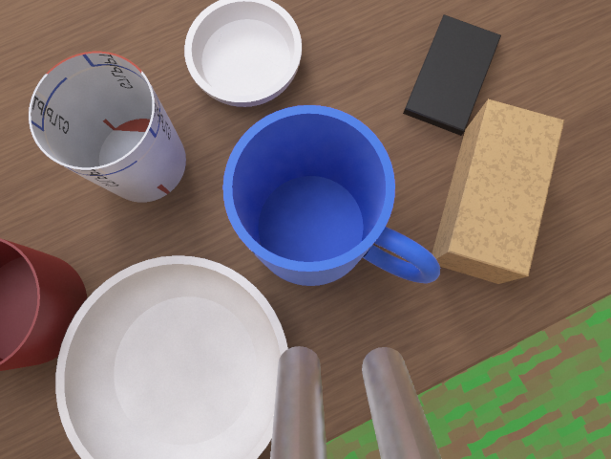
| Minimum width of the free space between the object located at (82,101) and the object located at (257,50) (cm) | 3.1 |
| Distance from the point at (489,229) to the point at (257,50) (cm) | 19.6 |
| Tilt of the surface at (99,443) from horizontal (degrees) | 66 |
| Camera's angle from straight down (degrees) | 11 |
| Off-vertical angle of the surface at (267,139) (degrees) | 1 |
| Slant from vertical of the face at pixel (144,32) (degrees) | 90 |
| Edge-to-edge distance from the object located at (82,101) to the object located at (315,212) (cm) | 4.8 |
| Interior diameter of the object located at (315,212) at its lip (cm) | 7.2 |
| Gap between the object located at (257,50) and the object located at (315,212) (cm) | 4.8 |
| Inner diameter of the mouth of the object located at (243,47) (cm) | 6.8 |
